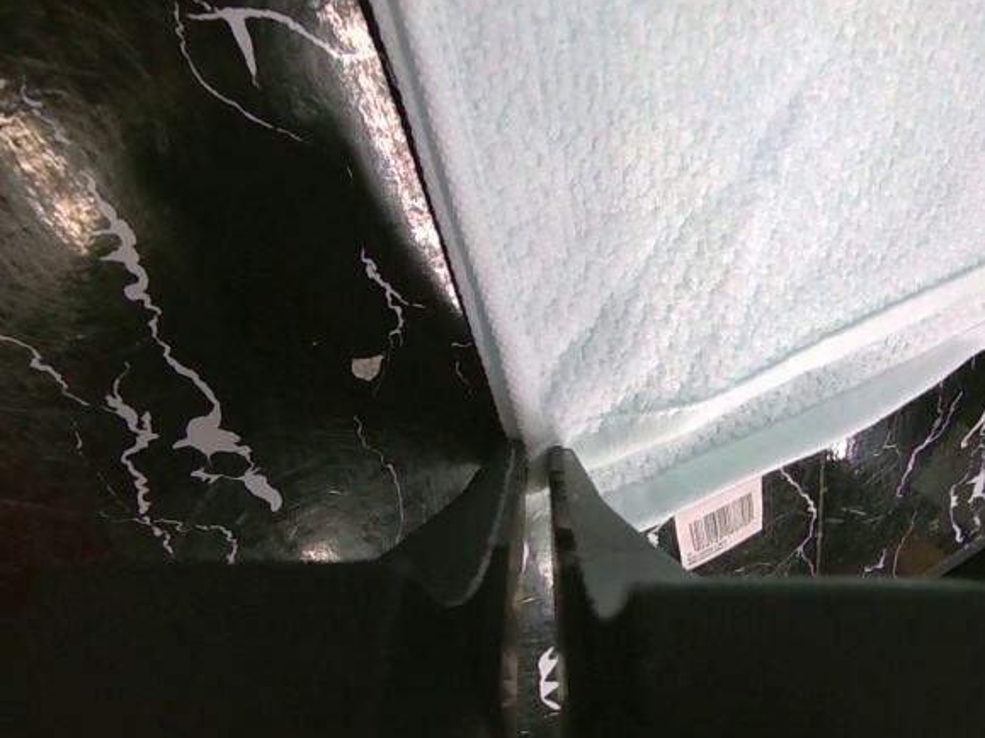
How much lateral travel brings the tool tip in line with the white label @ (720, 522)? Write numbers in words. fifty-four millimetres right
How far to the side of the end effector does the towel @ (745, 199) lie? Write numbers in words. forty-four millimetres right
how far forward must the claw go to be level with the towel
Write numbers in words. forty millimetres
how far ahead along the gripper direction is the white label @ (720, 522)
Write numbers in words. fifteen millimetres
